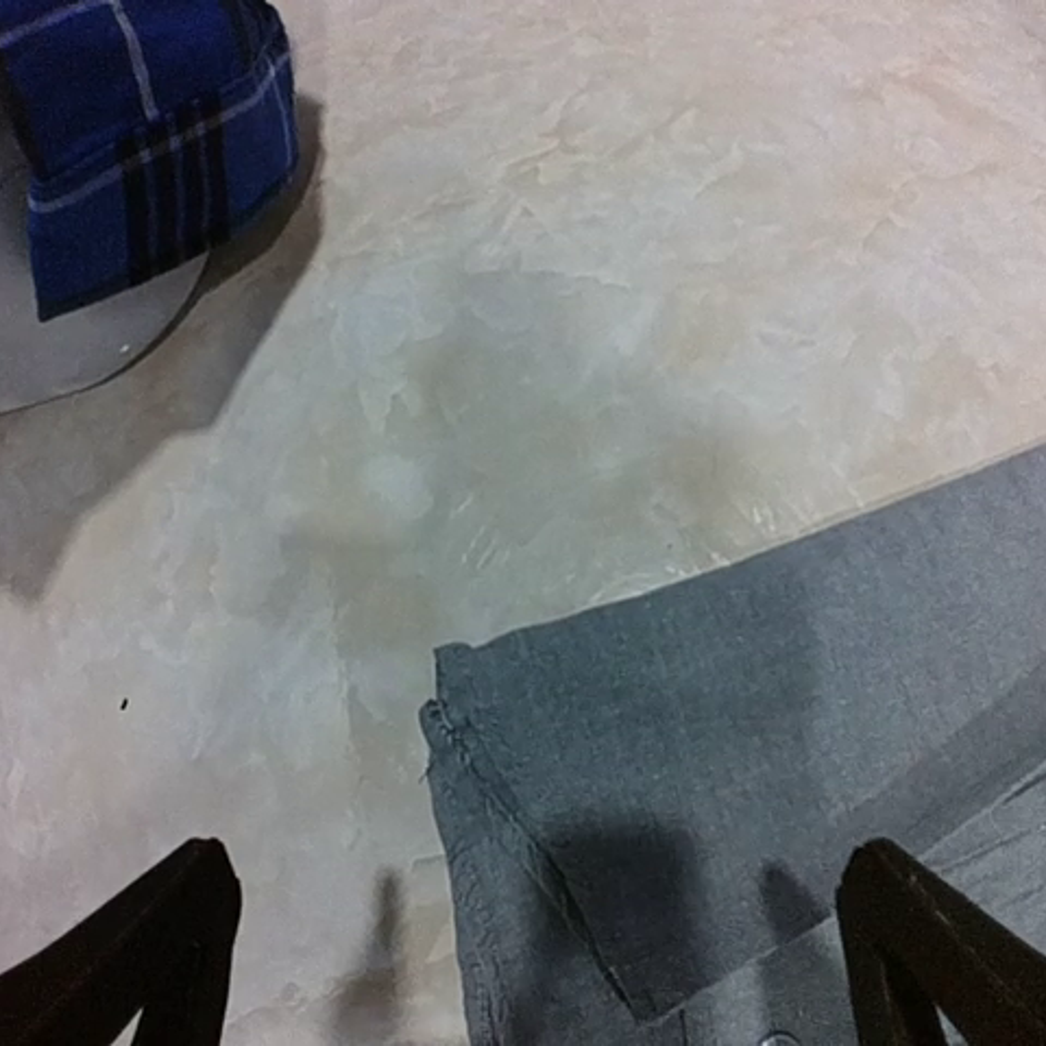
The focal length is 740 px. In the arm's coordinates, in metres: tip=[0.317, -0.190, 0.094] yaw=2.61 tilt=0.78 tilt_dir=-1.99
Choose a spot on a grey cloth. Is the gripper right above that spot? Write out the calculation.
Grey cloth: pixel (979, 676)
Where the gripper would land: (575, 839)
Offset right in the picture ≈ 0.110 m
Offset up in the picture ≈ 0.034 m
Picture right, in the arm's axes = (cos(yaw), sin(yaw)) = (cos(2.61), sin(2.61)) = (-0.862, 0.507)
Picture up, in the arm's axes = (-sin(yaw), cos(yaw)) = (-0.507, -0.862)
Move = offset right × picture right + offset up × picture up = 0.110 × (-0.862, 0.507) + 0.034 × (-0.507, -0.862) = (-0.112, 0.026) m
New position = tip + move = (0.317, -0.190) + (-0.112, 0.026) = (0.205, -0.164) m
Length of the move = √((-0.112)² + 0.026²) = 0.115 m
Lined up (within 0.02 m)? 0.115 ≥ 0.02, so no
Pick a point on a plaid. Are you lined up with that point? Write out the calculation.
Plaid: pixel (151, 107)
Where the gripper would land: (575, 839)
Offset right in the picture ≈ -0.099 m
Offset up in the picture ≈ 0.168 m
Picture right, in the arm's axes = (cos(yaw), sin(yaw)) = (cos(2.61), sin(2.61)) = (-0.862, 0.507)
Picture up, in the arm's axes = (-sin(yaw), cos(yaw)) = (-0.507, -0.862)
Move = offset right × picture right + offset up × picture up = -0.099 × (-0.862, 0.507) + 0.168 × (-0.507, -0.862) = (0.000, -0.195) m
New position = tip + move = (0.317, -0.190) + (0.000, -0.195) = (0.317, -0.385) m
Length of the move = √(0.000² + (-0.195)²) = 0.195 m
Lined up (within 0.02 m)? 0.195 ≥ 0.02, so no
